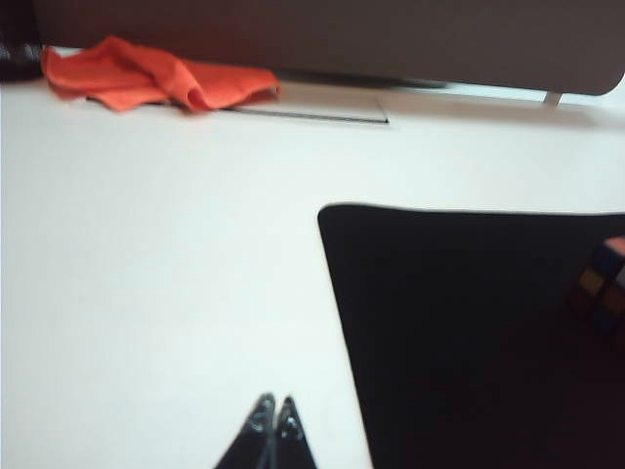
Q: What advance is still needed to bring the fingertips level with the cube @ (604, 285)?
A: approx. 18.3 cm
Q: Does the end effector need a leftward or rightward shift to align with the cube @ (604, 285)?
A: right
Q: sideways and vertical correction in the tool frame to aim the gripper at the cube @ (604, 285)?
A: 19.8 cm right, then 9.5 cm down
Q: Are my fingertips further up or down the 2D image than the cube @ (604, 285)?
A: down
